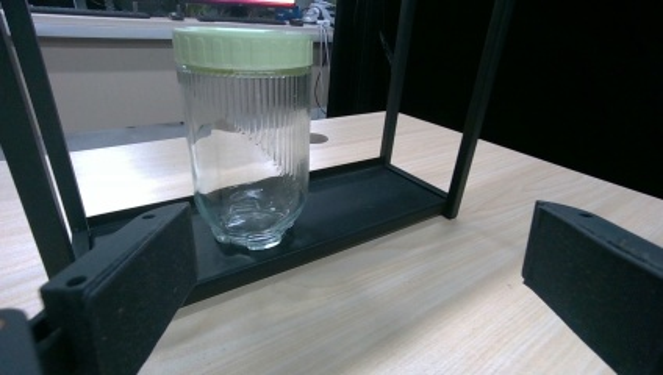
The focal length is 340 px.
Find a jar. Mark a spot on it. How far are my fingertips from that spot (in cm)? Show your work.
Where the fingertips would meet: pixel (360, 210), depth ≈ 11.4 cm
Jar: pixel (246, 141), depth ≈ 18.9 cm
Ahead = object depth - fingertip depth = 18.9 - 11.4 = 7.5 cm
Right of the fingertips ≈ -5.7 cm
Down from the fingertips ≈ -3.3 cm
Distance = √(ahead² + right² + down²) = √(7.5² + (-5.7)² + (-3.3)²) = 10.0 cm
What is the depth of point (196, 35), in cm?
16.7
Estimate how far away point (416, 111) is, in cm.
129.7
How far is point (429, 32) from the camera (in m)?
1.16
